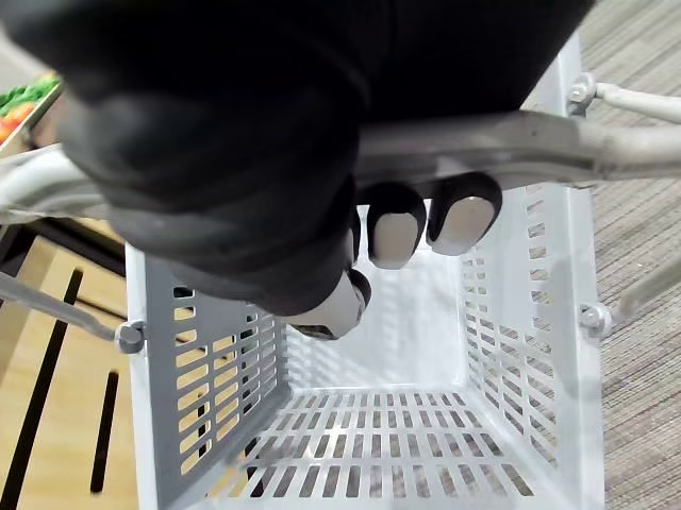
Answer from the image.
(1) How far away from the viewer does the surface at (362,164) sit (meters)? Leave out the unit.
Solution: 0.074
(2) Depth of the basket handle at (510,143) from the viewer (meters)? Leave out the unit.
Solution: 0.067
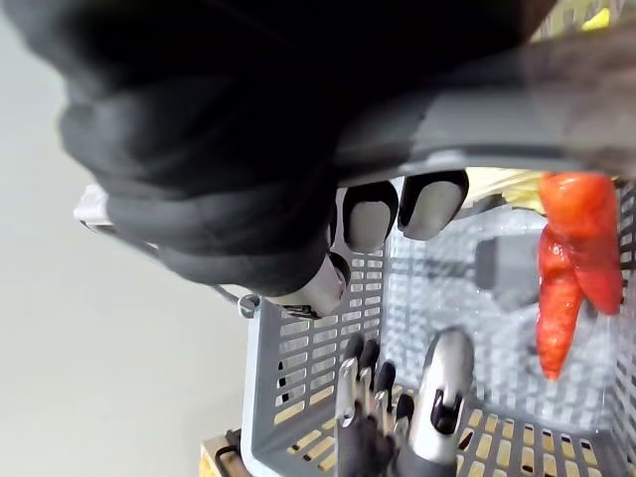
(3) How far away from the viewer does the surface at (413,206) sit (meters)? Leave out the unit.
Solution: 0.099
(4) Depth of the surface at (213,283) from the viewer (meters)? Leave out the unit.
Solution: 0.075
